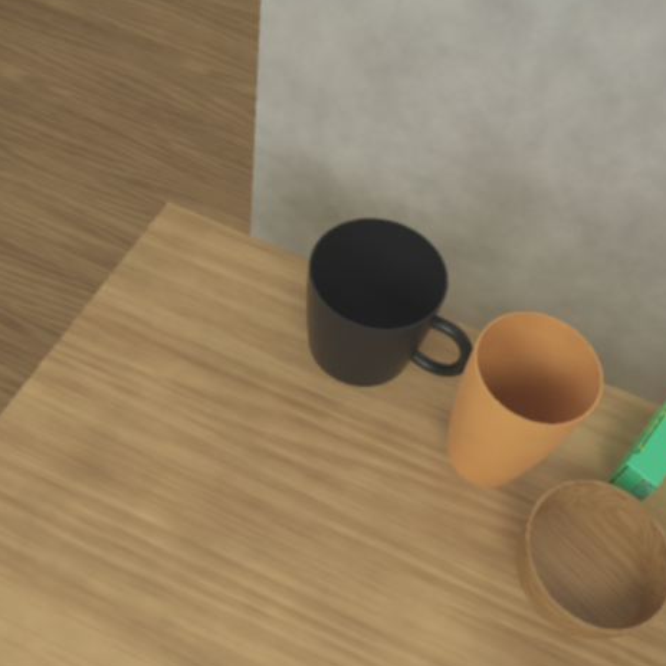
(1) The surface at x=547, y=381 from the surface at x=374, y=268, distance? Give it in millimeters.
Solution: 160mm
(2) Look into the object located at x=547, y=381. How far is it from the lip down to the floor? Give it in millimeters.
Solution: 116mm
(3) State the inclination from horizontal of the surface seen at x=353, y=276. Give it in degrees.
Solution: 83°
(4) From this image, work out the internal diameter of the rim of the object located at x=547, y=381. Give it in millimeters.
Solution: 77mm
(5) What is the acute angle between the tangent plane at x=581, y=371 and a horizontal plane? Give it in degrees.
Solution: 88°
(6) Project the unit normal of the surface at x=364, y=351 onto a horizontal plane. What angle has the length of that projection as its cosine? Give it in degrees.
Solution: 4°
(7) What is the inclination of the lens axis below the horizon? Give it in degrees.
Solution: 57°
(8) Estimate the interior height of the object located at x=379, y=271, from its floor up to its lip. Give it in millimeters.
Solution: 81mm
